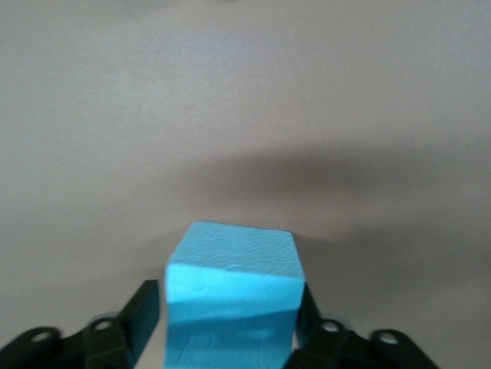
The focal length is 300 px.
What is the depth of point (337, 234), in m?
0.18
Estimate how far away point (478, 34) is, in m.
0.16
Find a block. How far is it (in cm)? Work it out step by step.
Location: (234, 278)
Opposite edges: (165, 295), (301, 296)
Span in the image = √((301 - 165)² + (296 - 295)²) = 136 px
Physical span ≈ 6.1 cm
Distance from the camera = focal length · physical span / span in the image = 300 · 6.1 / 136 = 13.5 cm
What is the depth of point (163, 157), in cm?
18.2
